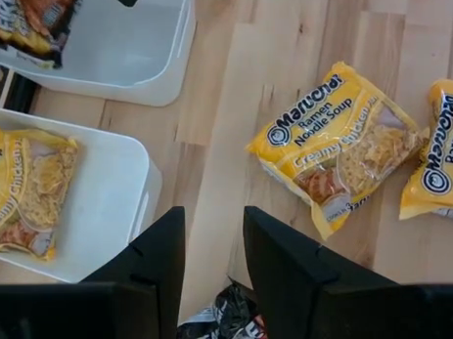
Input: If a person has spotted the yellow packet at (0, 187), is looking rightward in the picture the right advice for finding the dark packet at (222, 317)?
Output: yes
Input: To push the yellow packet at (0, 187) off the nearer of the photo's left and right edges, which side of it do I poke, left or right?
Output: right
